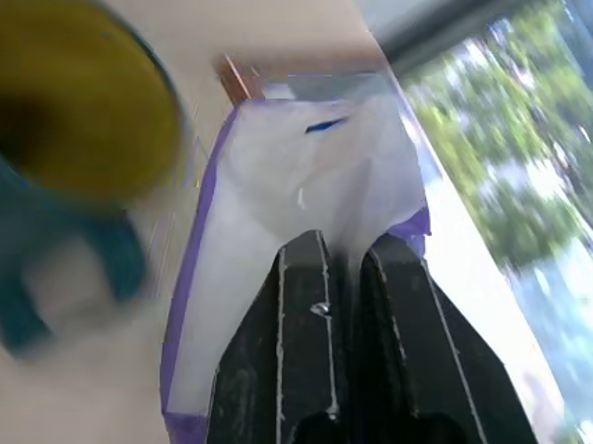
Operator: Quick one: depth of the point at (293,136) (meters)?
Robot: 0.136 meters
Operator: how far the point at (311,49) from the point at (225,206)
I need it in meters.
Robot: 0.392 meters
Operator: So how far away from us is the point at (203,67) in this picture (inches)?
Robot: 14.2 inches
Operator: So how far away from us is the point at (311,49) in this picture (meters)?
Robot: 0.487 meters
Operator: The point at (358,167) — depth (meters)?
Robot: 0.114 meters
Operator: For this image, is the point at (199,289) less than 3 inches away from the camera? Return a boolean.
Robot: false
